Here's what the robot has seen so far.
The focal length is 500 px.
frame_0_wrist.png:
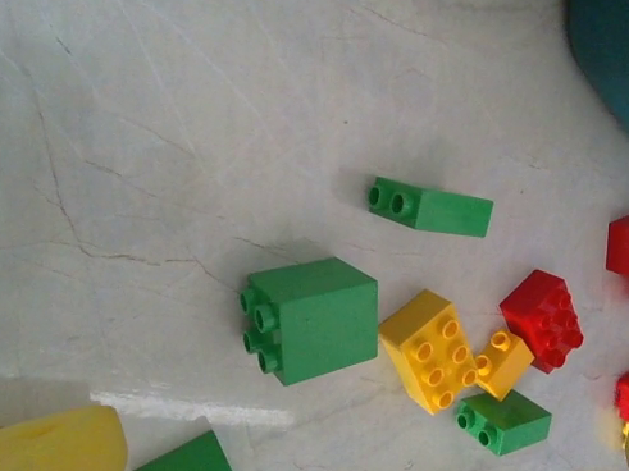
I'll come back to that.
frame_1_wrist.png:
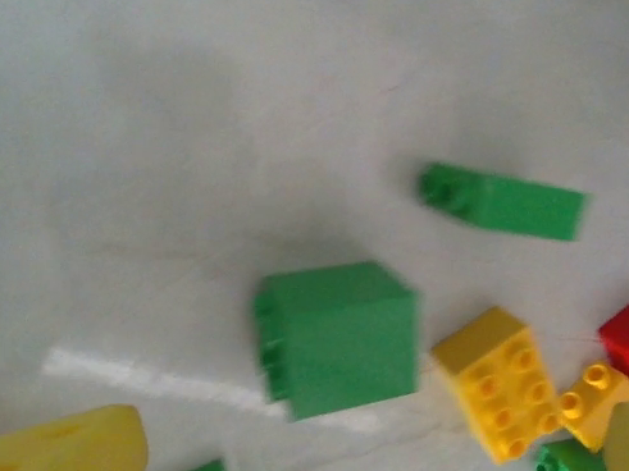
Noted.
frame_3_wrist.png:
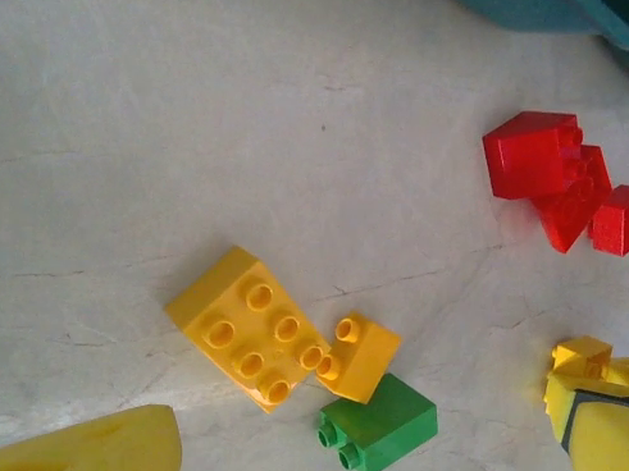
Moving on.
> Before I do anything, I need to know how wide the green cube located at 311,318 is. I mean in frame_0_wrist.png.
~0.050 m
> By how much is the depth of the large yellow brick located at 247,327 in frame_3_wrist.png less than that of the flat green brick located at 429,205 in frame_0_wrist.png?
0.026 m
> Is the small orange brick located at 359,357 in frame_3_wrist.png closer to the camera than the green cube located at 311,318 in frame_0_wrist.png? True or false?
false
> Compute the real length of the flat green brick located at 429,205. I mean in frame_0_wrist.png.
~0.050 m
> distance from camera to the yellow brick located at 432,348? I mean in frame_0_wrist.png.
~0.222 m
